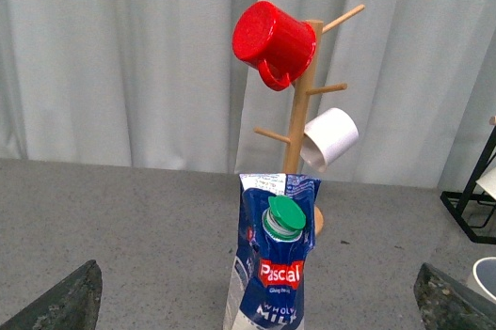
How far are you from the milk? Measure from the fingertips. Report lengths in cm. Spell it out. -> Eighteen centimetres
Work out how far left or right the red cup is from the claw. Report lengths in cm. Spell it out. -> Right: four centimetres
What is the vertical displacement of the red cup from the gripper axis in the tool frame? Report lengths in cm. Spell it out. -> Up: three centimetres
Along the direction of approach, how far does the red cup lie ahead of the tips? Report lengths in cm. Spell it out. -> Thirty-five centimetres
